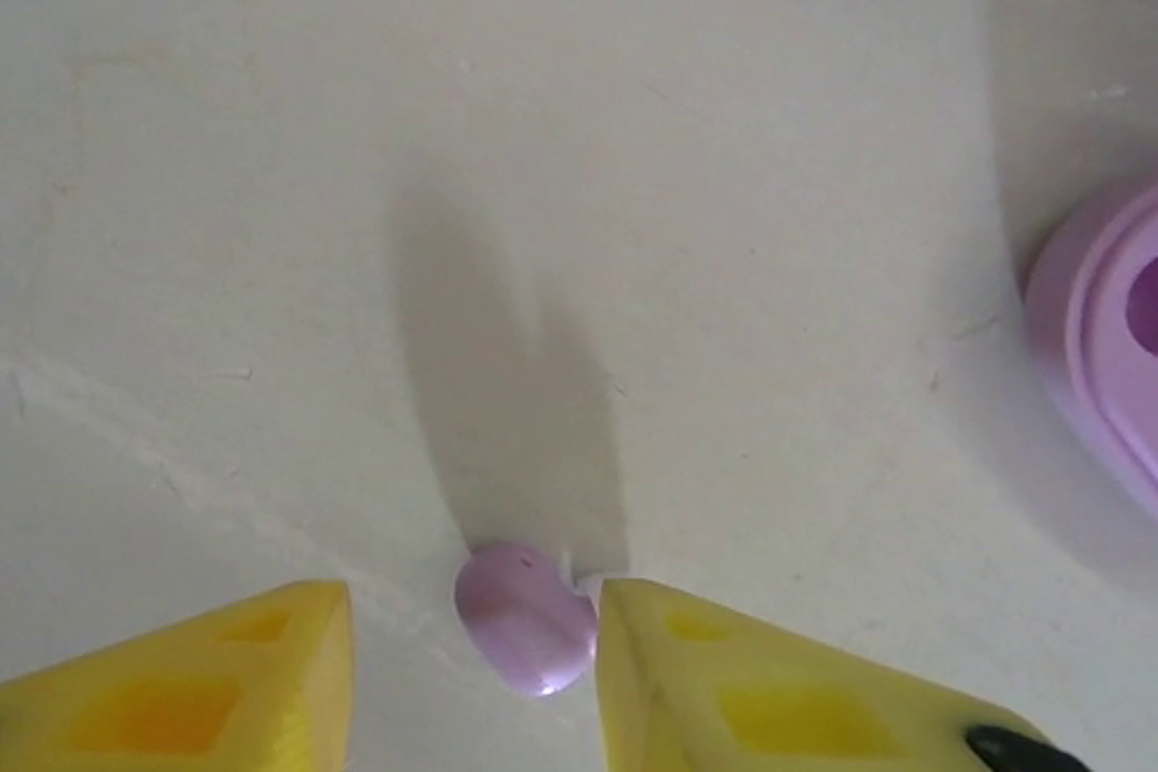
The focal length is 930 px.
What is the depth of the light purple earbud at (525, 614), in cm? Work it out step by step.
True size ≈ 1.9 cm
Opposite edges: (519, 689), (531, 546)
Size in the image = √((531 - 519)² + (689 - 546)²) = 144 px
Distance = focal length × true size / size in the image = 930 × 1.9 / 144 = 12.3 cm
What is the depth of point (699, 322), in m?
0.13
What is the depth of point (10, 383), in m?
0.14
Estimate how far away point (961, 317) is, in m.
0.13
